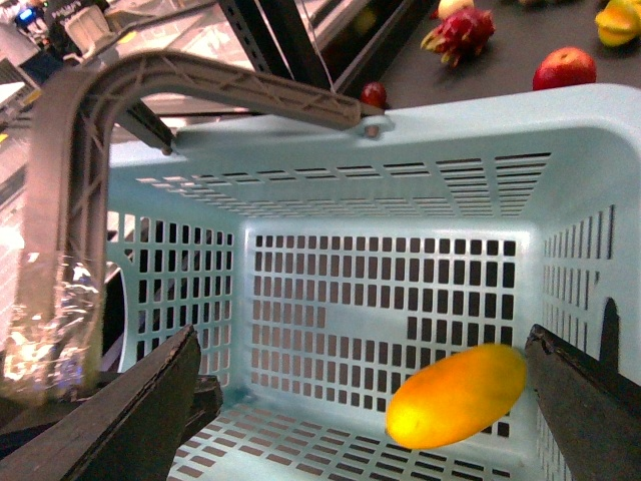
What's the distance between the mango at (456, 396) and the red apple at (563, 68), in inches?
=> 23.0 inches
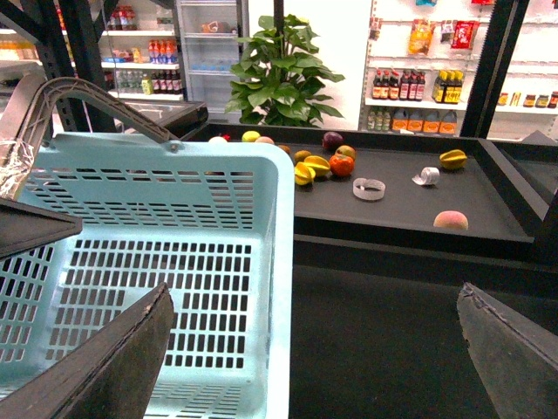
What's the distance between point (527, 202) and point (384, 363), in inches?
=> 25.1 inches
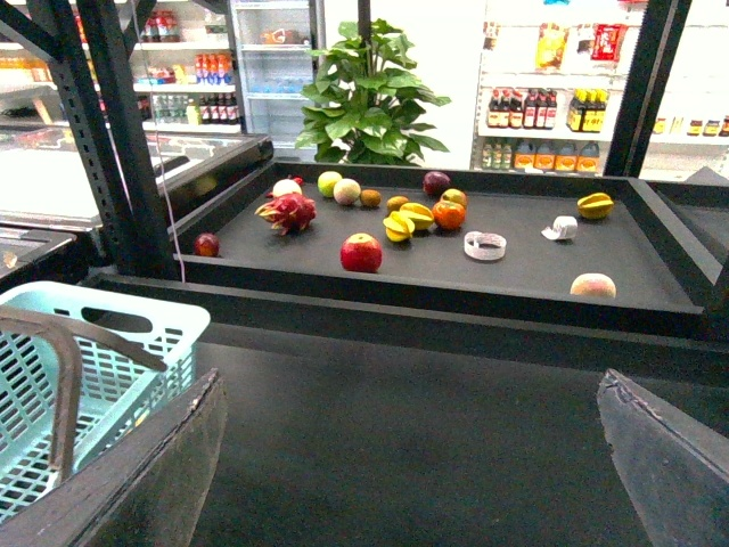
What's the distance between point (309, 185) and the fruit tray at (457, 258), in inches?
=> 27.0 inches
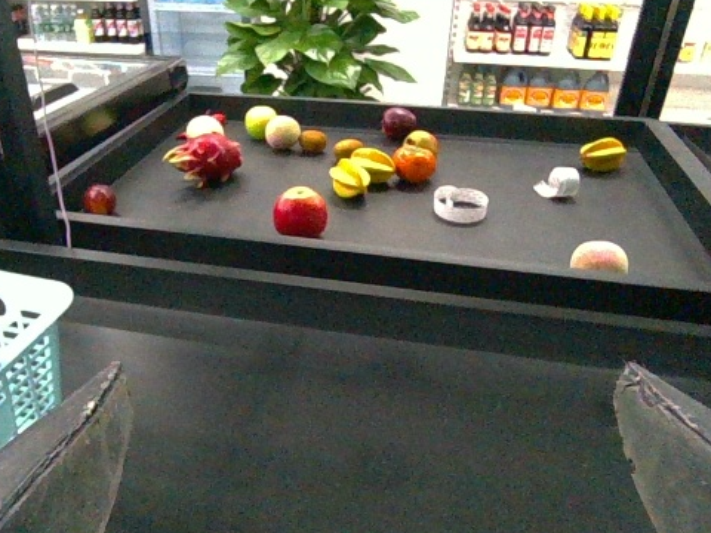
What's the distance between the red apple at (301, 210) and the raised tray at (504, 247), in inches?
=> 13.6 inches
